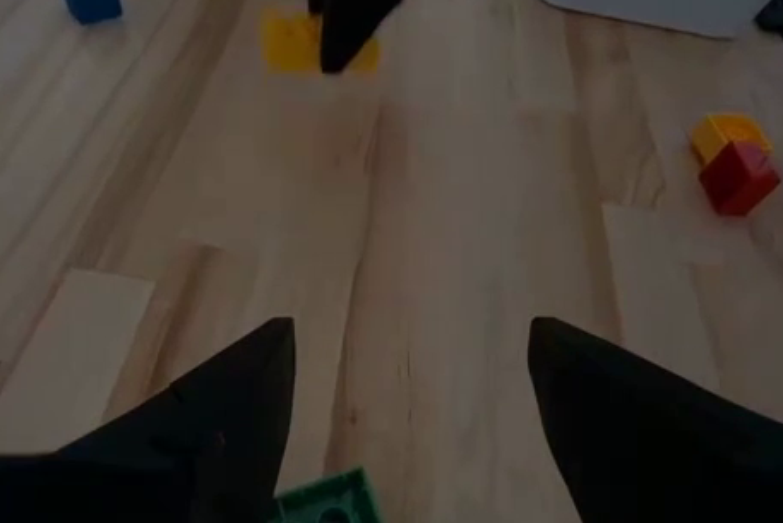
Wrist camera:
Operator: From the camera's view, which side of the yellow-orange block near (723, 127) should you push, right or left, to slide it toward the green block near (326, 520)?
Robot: right
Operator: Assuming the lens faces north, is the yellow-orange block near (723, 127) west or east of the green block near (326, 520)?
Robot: east
